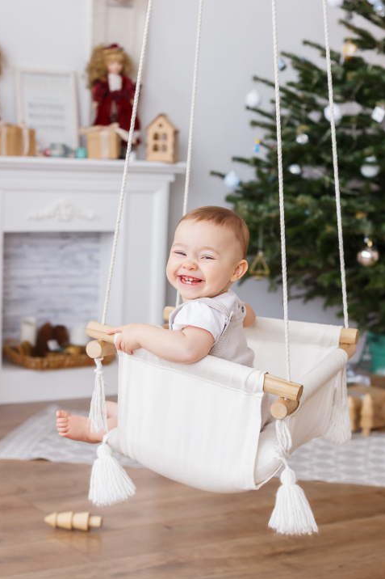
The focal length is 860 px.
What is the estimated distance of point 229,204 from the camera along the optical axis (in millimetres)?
3905

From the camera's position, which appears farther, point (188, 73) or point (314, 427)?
point (188, 73)

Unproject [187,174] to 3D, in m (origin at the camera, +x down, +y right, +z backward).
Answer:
(-0.27, -0.01, -1.99)

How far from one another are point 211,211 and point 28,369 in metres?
1.98

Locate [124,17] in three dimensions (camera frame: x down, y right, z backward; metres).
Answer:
(-1.13, -0.28, -3.58)

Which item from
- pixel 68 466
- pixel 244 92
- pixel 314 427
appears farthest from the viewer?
pixel 244 92

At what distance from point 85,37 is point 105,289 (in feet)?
3.42

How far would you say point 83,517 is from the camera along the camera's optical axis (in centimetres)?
219

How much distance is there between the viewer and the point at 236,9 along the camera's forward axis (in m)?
3.84

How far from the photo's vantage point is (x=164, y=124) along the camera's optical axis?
3.55 metres

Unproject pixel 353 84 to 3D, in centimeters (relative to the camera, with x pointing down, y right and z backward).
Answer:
(-78, 61, -327)

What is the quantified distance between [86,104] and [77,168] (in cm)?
36

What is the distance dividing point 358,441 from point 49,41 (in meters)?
1.97

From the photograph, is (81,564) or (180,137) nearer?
(81,564)

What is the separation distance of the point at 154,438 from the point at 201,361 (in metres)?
0.17

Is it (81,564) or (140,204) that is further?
(140,204)

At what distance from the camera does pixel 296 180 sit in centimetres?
347

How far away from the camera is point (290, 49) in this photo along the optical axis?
3.98 m

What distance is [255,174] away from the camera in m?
3.84

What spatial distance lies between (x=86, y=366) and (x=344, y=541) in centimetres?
159

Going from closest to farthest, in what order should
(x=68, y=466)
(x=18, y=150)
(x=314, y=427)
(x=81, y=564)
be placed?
(x=314, y=427) < (x=81, y=564) < (x=68, y=466) < (x=18, y=150)

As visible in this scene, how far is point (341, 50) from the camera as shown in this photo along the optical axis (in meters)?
4.12

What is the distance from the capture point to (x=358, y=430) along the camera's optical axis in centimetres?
321
